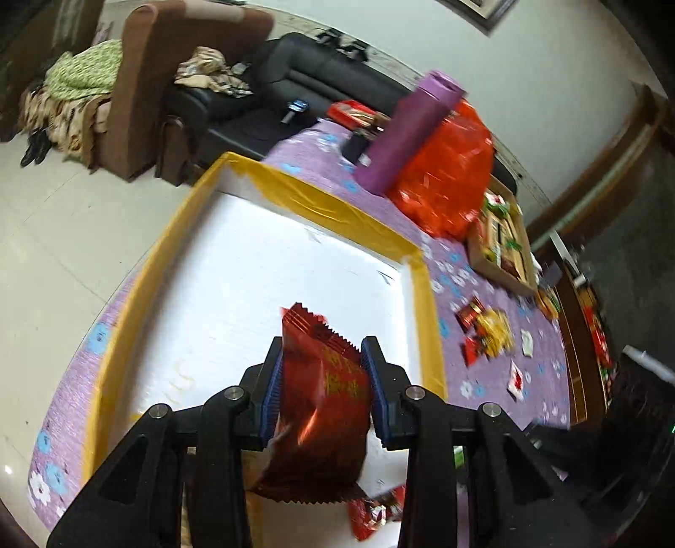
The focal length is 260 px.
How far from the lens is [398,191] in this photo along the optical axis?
0.38m

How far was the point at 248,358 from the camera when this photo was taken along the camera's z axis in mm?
162

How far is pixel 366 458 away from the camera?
0.16m

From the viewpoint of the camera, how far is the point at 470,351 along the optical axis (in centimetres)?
27.3

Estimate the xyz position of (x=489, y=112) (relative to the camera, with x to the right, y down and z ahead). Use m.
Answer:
(1.052, -1.052, 1.172)

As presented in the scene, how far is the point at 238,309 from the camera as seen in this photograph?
0.17 metres

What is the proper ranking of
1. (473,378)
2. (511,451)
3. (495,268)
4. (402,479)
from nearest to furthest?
(511,451) < (402,479) < (473,378) < (495,268)

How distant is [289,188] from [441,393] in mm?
222

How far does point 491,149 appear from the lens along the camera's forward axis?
0.32 meters

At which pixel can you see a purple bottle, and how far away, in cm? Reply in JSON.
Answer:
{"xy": [409, 135], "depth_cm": 30.5}

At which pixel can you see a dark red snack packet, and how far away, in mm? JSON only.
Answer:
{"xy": [323, 405], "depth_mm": 77}

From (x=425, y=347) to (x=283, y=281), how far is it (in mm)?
140

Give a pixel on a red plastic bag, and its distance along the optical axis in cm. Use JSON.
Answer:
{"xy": [447, 177], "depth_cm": 35.1}

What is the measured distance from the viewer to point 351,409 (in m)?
0.08

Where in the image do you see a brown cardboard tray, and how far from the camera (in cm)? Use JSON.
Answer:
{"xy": [502, 245], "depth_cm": 43.5}

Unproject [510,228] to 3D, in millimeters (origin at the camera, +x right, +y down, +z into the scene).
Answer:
(426, -111, 480)

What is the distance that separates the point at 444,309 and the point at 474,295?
9.8 centimetres

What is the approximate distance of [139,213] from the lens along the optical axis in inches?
37.15

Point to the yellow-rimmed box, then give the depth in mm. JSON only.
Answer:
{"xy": [329, 207], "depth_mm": 243}

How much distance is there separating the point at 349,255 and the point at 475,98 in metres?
1.67

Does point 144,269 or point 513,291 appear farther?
point 513,291

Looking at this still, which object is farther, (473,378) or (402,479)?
(473,378)
